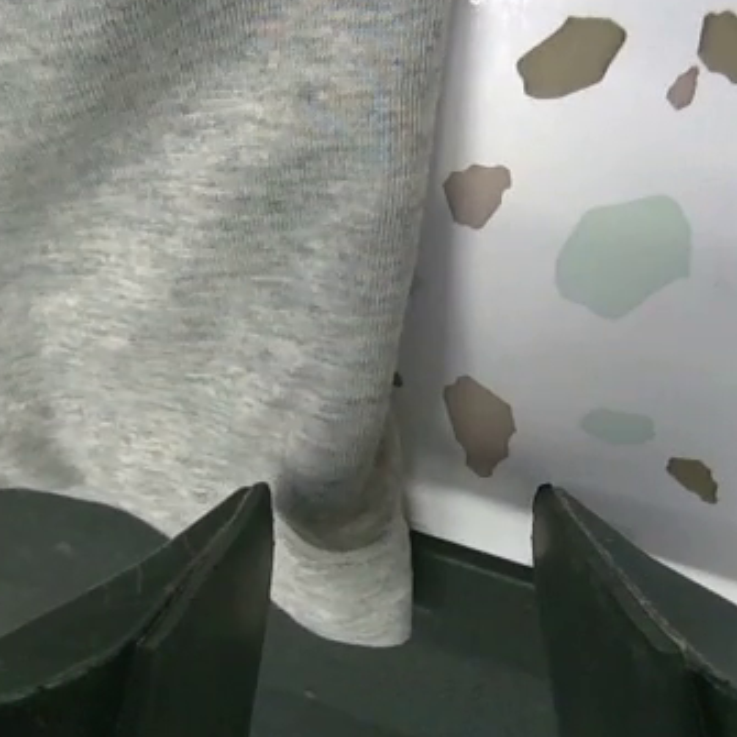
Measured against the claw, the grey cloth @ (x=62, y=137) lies left.
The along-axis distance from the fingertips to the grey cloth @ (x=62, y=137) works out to 0.020 metres.
